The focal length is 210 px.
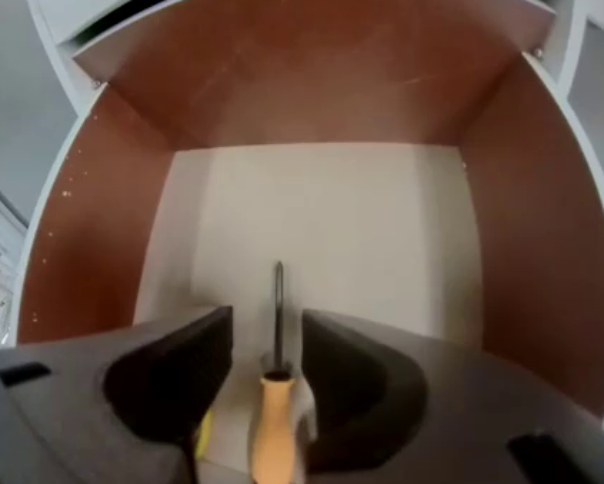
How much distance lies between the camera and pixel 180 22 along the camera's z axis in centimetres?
6.6

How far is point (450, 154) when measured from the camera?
0.548 feet

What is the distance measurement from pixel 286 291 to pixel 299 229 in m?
0.049

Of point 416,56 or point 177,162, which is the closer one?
point 416,56

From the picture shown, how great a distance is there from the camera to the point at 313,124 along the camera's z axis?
15.9 centimetres

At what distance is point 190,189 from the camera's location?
7.32 inches

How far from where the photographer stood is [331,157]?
17.9cm

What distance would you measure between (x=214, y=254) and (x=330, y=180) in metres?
0.115

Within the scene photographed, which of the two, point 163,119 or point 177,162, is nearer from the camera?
point 163,119

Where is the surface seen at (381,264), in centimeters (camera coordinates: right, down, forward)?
(5.9, 1.8, 15.9)

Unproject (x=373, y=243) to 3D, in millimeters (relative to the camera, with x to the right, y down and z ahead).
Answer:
(54, 2, 163)

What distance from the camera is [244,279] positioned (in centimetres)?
16.7

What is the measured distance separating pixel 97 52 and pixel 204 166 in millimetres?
134

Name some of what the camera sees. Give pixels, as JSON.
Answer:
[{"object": "screwdriver", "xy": [270, 433]}]

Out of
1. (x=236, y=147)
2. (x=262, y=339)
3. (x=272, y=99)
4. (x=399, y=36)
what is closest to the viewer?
(x=399, y=36)

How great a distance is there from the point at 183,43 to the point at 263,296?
17.9cm

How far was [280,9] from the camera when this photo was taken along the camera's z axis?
67 mm

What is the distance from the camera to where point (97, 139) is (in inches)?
4.12
